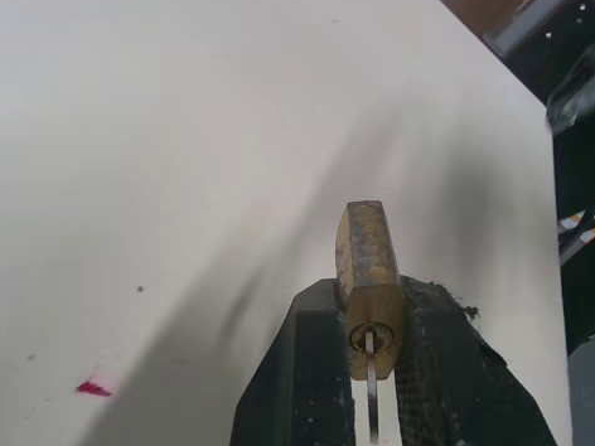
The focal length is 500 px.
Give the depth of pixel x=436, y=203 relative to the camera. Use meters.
Roughly 0.256m.
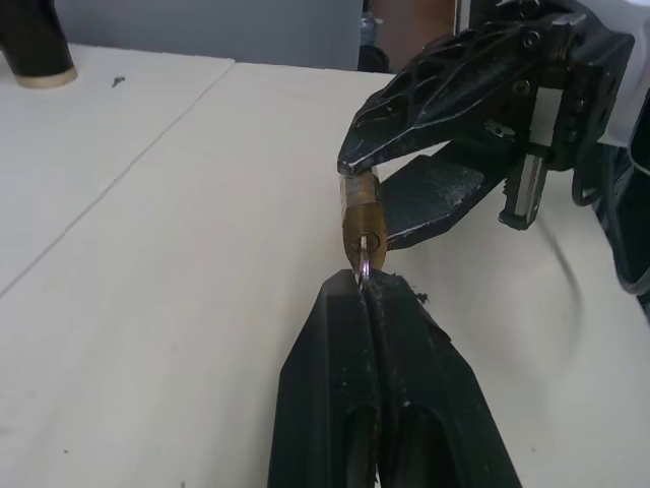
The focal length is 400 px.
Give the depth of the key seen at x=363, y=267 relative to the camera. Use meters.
Roughly 0.090m.
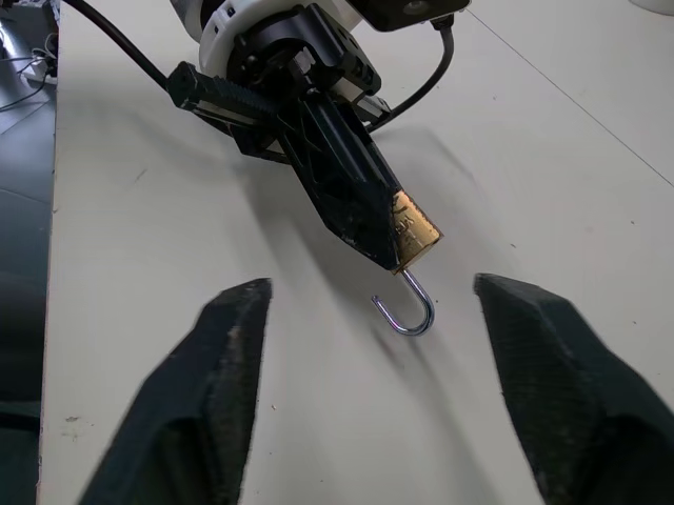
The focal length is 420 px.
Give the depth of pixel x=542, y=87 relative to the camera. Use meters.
Roughly 0.336m.
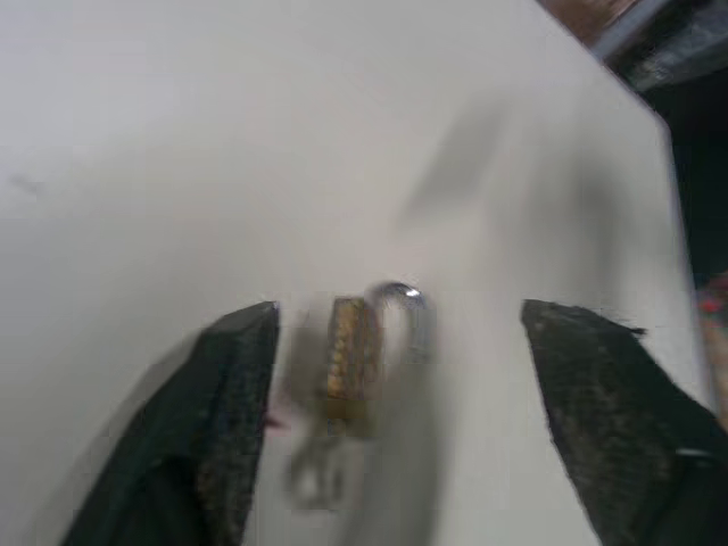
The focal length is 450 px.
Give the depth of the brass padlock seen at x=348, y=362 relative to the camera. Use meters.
Roughly 0.108m.
